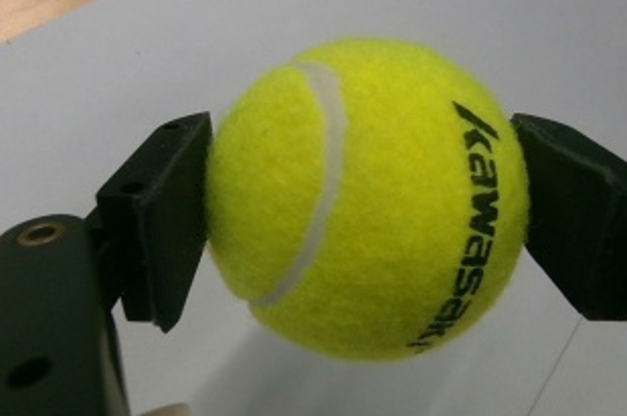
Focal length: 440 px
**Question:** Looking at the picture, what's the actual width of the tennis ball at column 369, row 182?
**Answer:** About 0.067 m across.

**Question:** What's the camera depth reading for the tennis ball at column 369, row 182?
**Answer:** Maybe 0.076 m.

